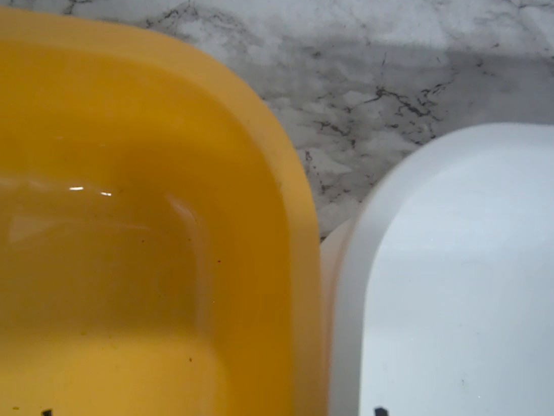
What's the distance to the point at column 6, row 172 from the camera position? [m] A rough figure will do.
0.12 m
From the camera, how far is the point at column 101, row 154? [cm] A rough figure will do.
12 cm
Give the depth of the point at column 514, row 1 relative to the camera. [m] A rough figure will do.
0.21 m
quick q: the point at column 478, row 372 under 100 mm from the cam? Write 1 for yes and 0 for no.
0
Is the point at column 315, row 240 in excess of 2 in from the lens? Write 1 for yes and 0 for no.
1
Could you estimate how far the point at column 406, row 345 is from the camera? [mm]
162 mm
